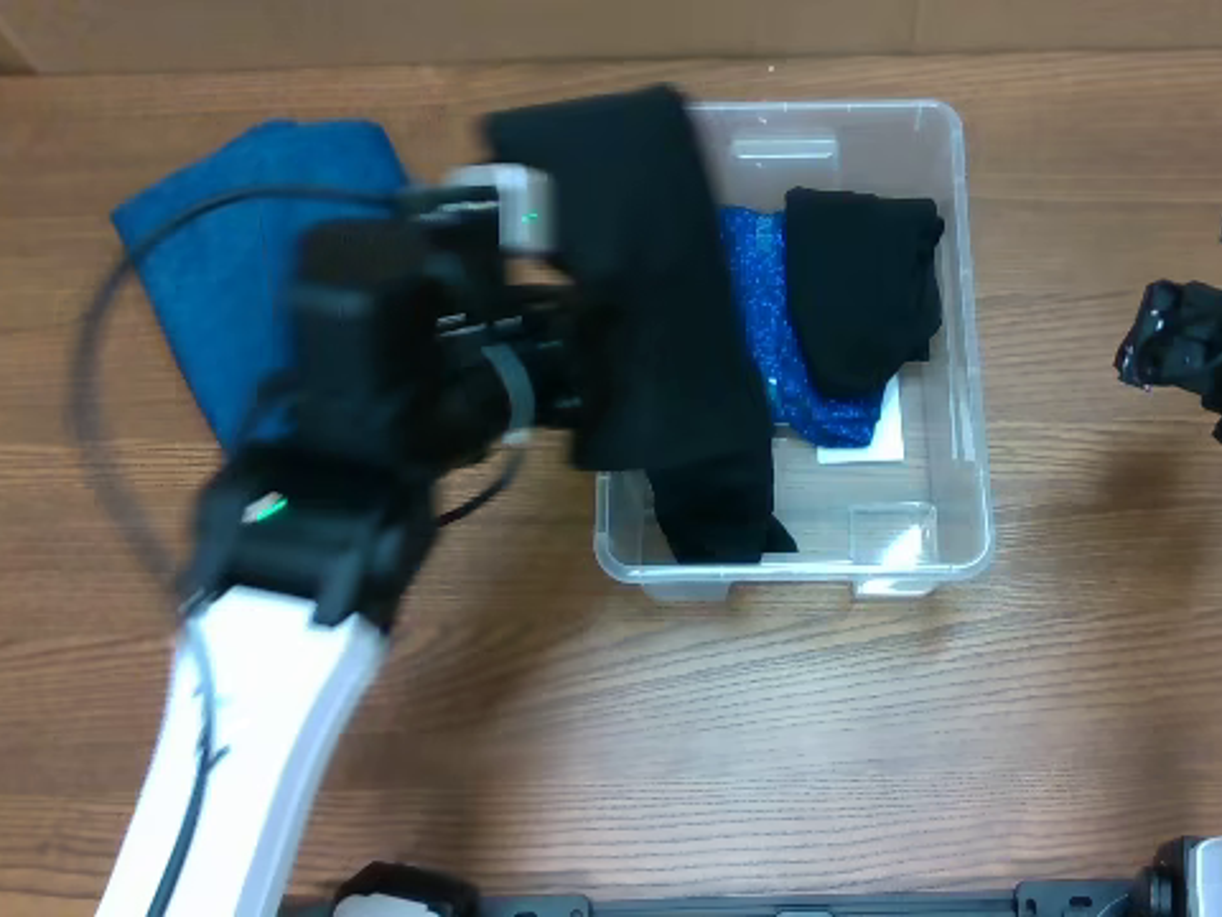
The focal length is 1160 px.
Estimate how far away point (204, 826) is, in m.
0.41
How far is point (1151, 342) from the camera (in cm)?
72.9
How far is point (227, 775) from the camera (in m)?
0.41
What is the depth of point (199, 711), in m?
0.42
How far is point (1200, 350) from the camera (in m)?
0.71
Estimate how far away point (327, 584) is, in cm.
43.7
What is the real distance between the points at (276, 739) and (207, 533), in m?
0.09
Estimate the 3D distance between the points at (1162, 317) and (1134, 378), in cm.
4.2
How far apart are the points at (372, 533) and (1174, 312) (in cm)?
49.8
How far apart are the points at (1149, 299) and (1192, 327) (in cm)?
3.4
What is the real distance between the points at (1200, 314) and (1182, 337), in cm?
1.9
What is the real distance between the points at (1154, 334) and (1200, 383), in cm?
4.3
